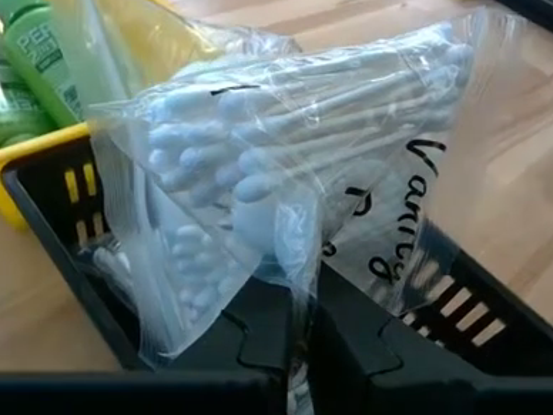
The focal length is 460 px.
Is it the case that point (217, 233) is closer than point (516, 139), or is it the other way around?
point (217, 233)

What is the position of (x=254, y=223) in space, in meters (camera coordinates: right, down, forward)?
(-0.004, 0.003, 0.088)

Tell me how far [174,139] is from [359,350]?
0.050 meters

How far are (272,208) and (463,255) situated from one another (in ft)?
0.328

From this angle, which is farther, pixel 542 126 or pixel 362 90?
pixel 542 126

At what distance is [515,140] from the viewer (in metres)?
0.322

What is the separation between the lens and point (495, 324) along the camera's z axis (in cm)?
16.1

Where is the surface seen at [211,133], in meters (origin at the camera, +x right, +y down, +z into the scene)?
(-0.012, -0.014, 0.086)

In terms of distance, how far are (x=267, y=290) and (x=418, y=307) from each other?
0.099 metres

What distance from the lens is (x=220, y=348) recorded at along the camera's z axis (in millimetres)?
63

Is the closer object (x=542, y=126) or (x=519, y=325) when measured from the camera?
(x=519, y=325)

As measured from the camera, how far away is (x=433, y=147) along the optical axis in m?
0.105

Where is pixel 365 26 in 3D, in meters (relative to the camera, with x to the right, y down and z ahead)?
(0.073, -0.149, 0.384)

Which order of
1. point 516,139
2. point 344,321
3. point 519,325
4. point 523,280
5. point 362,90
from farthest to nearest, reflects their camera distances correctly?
point 516,139, point 523,280, point 519,325, point 362,90, point 344,321

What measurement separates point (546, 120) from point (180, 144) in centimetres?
34.5

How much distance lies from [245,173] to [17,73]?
0.552ft

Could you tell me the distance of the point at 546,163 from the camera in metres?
0.312

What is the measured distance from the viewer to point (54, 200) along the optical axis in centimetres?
15.4

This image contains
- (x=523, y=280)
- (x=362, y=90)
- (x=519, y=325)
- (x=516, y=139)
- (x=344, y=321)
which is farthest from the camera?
(x=516, y=139)

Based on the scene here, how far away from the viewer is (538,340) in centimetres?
14.9

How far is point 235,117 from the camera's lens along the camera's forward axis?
0.285ft

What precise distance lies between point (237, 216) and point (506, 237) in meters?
0.212

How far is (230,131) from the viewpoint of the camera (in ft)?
0.285
